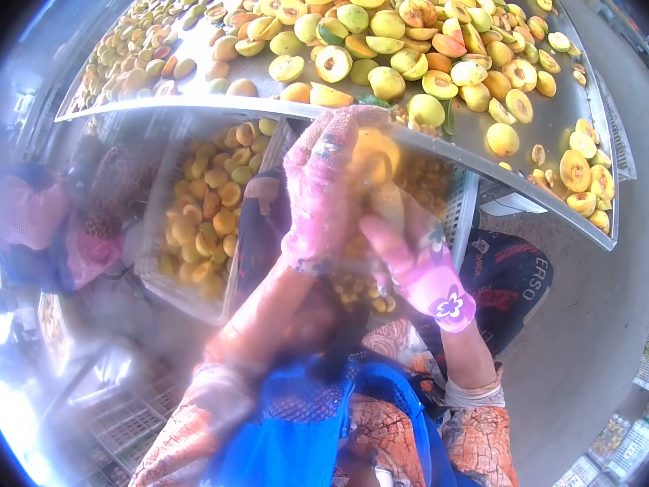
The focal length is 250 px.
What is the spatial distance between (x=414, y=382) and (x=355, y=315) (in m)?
0.145

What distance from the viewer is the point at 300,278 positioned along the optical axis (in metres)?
0.232

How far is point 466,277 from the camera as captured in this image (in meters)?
0.334

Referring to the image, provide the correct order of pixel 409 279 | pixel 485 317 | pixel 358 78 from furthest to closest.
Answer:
1. pixel 358 78
2. pixel 485 317
3. pixel 409 279

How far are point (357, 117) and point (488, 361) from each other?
0.296m

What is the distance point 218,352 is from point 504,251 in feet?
1.314

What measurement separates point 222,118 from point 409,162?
54.6cm

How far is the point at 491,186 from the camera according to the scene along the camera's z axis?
0.391m

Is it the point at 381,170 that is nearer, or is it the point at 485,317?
the point at 381,170

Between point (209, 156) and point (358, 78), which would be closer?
point (358, 78)

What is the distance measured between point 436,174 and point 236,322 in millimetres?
581

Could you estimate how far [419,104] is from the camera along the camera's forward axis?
308 mm

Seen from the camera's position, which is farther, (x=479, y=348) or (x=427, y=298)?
(x=479, y=348)

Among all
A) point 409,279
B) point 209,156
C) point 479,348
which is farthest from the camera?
point 209,156

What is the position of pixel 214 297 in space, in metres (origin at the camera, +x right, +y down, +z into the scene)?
(-0.289, 0.138, 0.595)

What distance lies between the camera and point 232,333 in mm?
261

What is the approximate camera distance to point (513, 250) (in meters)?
0.262

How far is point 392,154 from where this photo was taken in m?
0.189

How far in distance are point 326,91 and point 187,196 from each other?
47.6 cm

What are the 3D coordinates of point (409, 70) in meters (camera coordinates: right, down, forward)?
(0.129, -0.274, 0.305)

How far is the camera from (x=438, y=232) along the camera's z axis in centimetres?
19.1

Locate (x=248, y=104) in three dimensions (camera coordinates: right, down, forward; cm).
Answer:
(-12.5, -22.5, 34.6)

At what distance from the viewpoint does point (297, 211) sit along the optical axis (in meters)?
0.186
